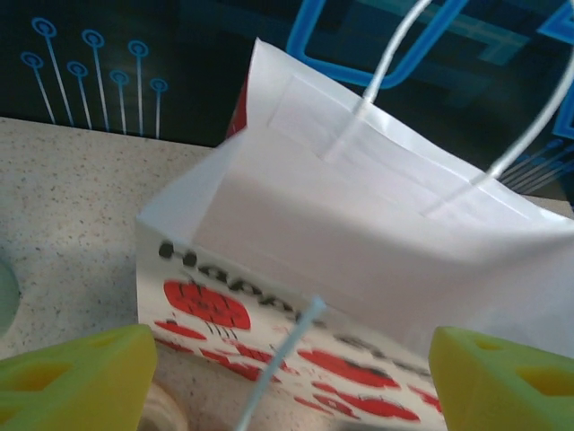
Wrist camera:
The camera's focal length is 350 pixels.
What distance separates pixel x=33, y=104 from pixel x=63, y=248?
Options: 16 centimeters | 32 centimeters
16 centimeters
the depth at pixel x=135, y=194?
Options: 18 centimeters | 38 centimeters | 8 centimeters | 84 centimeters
38 centimeters
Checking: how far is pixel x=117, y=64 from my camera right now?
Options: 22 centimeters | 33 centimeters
33 centimeters
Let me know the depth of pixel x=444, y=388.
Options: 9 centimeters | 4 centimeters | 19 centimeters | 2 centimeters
9 centimeters
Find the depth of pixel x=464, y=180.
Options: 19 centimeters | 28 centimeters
19 centimeters
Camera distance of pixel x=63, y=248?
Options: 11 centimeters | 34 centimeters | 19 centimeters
34 centimeters
